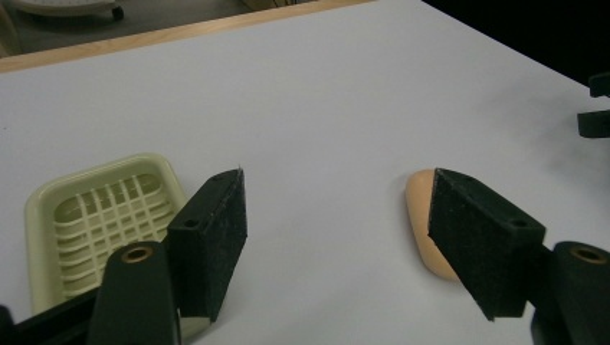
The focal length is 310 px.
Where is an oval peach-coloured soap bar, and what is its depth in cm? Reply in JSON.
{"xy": [420, 183], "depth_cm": 24.7}
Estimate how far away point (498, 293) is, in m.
0.071
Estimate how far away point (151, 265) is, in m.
0.063
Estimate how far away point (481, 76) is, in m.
0.397
